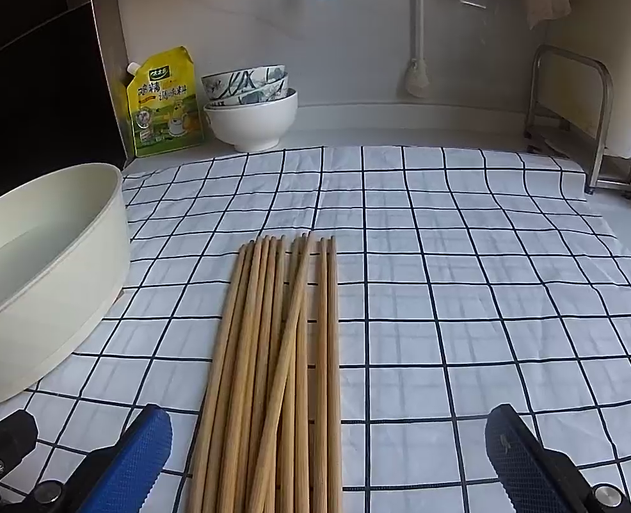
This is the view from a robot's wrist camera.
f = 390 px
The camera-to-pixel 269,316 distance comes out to 25.9 cm.
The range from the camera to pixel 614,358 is 20.4 cm.
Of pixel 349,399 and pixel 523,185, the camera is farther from pixel 523,185.
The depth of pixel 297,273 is 29.0 cm.
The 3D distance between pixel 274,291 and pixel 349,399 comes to 10.3 cm.
